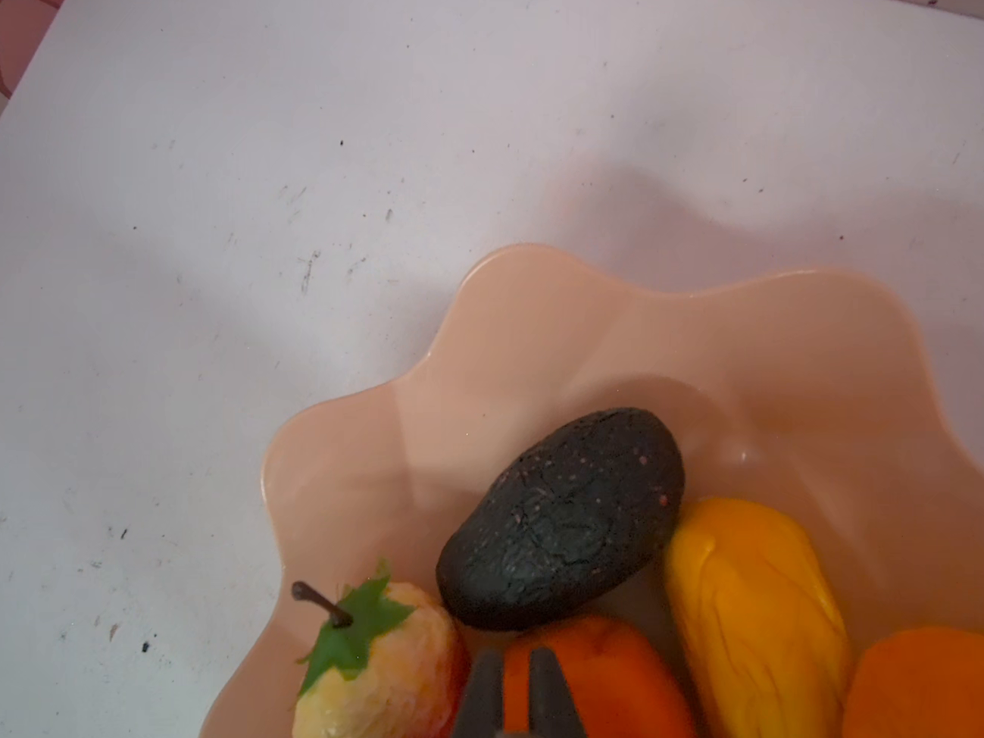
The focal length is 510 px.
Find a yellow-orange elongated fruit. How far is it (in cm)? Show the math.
Location: (757, 617)
Edge pixels: (700, 697), (851, 650)
Apparent size = √((851 − 700)² + (697 − 650)²) = 158 px
True size ≈ 4.1 cm
Depth = focal length × true size / apparent size = 510 × 4.1 / 158 = 13.2 cm
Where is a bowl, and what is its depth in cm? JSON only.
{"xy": [777, 367], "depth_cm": 15.3}
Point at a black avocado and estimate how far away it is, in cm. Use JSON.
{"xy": [575, 516], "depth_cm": 15.7}
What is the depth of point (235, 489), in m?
0.256
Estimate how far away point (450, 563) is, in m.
0.173
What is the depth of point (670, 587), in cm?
15.8
